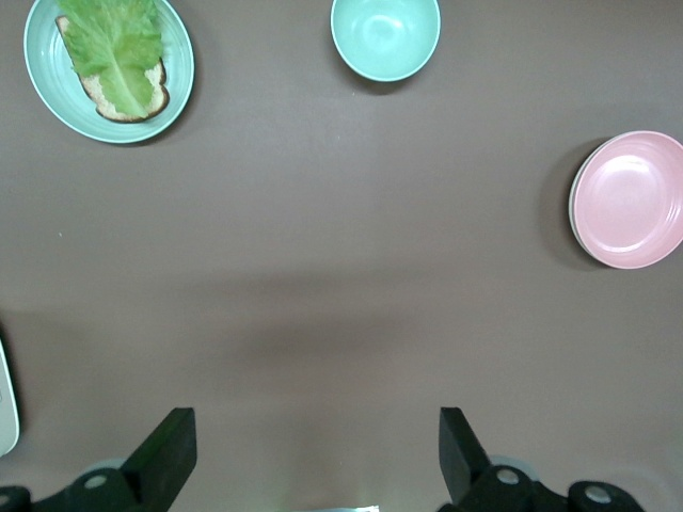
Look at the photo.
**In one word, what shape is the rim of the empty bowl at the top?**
Round

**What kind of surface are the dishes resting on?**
They are resting on a smooth, plain grey-brown surface.

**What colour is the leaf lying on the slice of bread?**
Light green

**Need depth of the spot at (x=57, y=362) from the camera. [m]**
~0.602 metres

